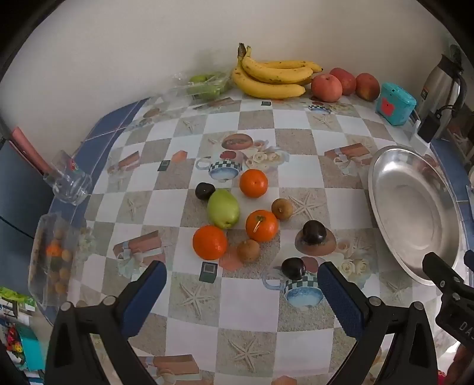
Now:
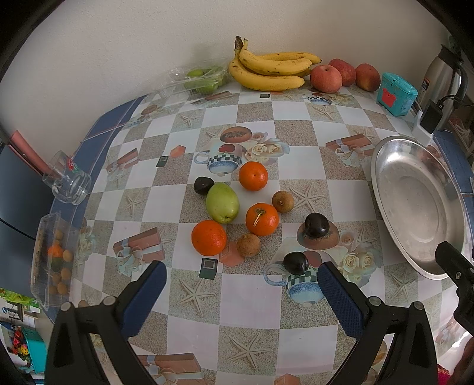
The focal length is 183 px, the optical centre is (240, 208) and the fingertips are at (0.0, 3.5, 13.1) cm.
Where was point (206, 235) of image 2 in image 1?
[208, 239]
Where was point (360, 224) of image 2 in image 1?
[356, 232]
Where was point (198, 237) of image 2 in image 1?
[199, 241]
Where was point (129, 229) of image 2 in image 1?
[129, 232]
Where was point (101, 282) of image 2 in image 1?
[100, 283]
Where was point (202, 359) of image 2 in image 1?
[201, 361]
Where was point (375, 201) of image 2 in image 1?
[371, 209]
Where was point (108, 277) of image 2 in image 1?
[107, 279]
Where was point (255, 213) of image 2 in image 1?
[255, 219]
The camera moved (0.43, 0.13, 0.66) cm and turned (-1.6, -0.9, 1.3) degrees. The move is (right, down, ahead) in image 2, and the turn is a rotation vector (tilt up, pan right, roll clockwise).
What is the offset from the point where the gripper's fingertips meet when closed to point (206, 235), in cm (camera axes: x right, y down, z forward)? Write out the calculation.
Same point in image 1: (208, 239)
Lens distortion: small
With the camera's turn undone = (208, 239) rotated by (1.6, 0.9, -1.3) degrees = (212, 234)
Parallax in x = 212 - 206 = 6 px, too small to triangulate
Depth ≈ 18.9 cm
Right of the camera = (x - centre x) × depth / focal length = (206 - 240) × 18.9 / 183 = -3.5 cm
Down from the camera = (y - centre y) × depth / focal length = (235 - 208) × 18.9 / 183 = 2.8 cm
From the fingertips = (right, down, depth) - fingertips = (-3.5, 2.8, 18.9) - (0.0, 3.5, 13.1) = (-3.5, -0.7, 5.8) cm
If I closed now, would that point be between the fingertips? no
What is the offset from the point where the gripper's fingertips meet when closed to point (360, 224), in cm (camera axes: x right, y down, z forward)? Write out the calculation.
Same point in image 1: (356, 232)
Lens distortion: too large to triangulate
Depth ≈ 19.7 cm
Right of the camera ≈ 15.4 cm
Down from the camera ≈ 2.2 cm
From the fingertips = (right, down, depth) - fingertips = (15.4, 2.2, 19.7) - (0.0, 3.5, 13.1) = (15.4, -1.3, 6.6) cm
If I closed now, would that point be between the fingertips? no
